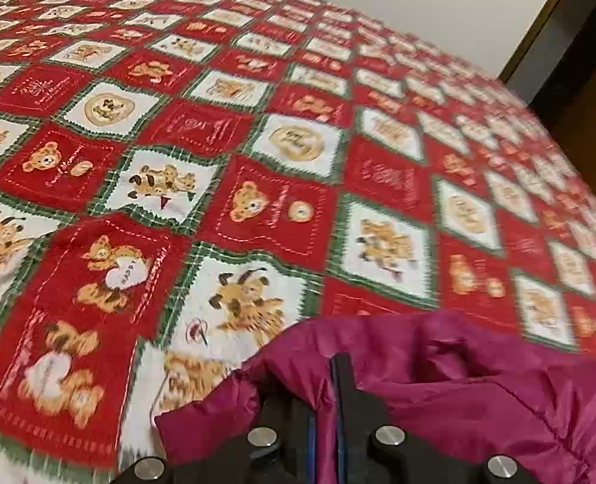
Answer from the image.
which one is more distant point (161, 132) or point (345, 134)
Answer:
point (345, 134)
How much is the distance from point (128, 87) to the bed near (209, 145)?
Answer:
about 124 mm
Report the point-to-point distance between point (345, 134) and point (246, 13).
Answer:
about 419 mm
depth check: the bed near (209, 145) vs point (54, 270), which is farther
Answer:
the bed near (209, 145)
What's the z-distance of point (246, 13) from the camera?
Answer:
about 590 mm
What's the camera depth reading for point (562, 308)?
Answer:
about 306 mm
